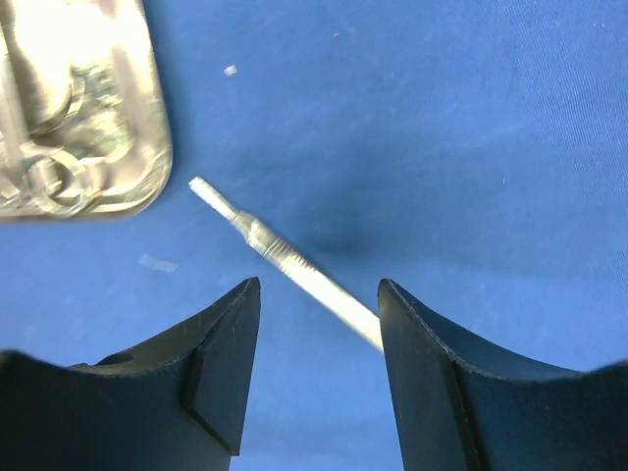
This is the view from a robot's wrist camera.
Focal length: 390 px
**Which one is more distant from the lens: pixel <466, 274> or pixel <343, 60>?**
Pixel <466, 274>

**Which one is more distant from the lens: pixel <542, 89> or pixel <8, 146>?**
Pixel <8, 146>

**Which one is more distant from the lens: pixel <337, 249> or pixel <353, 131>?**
Pixel <337, 249>

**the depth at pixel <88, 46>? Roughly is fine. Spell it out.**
Fourteen centimetres

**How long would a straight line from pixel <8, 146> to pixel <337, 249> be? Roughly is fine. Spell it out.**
Fourteen centimetres

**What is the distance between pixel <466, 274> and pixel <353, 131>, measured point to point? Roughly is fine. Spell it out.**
Eight centimetres

